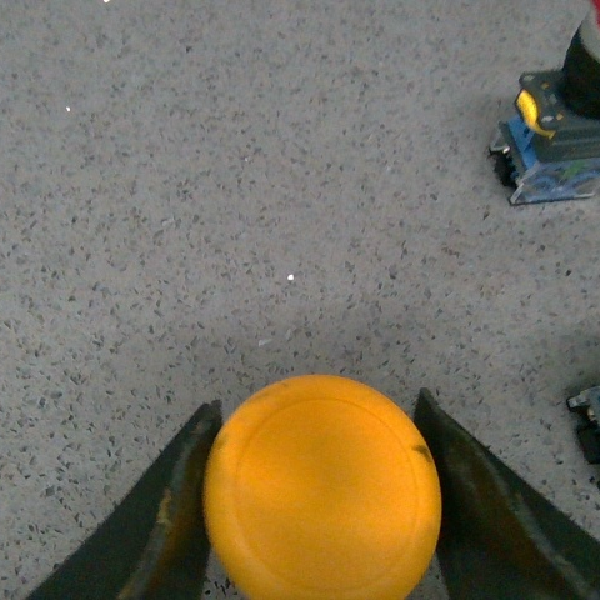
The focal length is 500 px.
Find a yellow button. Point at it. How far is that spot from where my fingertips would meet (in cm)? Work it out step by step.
Where the fingertips would meet: at (308, 412), depth ≈ 10.2 cm
Yellow button: at (321, 489), depth ≈ 7.6 cm
Ahead = object depth - fingertip depth = 7.6 - 10.2 = -2.6 cm
Right of the fingertips ≈ 0.0 cm
Down from the fingertips ≈ 0.6 cm
Straight-line distance = sqrt(ahead^2 + right^2 + down^2) = sqrt((-2.6)^2 + 0.0^2 + 0.6^2) = 2.7 cm
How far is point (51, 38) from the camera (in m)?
0.24
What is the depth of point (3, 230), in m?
0.19
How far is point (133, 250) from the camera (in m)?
0.19
